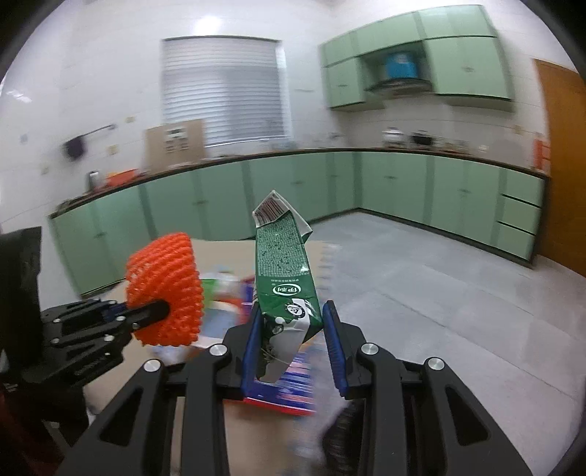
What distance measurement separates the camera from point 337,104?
2499mm

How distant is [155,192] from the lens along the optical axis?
1.46 meters

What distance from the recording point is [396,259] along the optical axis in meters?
1.54

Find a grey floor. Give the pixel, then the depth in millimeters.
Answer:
[421,278], 1281 millimeters

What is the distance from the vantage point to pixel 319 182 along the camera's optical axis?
7.410 feet

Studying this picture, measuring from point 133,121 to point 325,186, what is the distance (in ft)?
7.02

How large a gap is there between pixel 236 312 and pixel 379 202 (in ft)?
7.95

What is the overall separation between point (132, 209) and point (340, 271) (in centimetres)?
161.3

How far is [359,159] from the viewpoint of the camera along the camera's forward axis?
7.992 ft

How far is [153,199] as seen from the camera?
57.50 inches

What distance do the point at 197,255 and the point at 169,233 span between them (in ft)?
3.96

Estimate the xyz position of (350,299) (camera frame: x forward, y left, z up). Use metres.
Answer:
(1.195, -0.313, -0.275)

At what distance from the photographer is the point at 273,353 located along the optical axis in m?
0.12

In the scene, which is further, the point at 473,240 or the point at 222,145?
the point at 222,145

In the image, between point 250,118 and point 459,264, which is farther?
point 250,118

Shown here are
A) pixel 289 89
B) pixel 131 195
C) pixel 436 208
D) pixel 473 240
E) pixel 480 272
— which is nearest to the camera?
pixel 480 272

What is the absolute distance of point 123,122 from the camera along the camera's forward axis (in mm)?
1430

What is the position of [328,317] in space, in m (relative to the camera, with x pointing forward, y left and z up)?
(0.108, -0.018, -0.034)
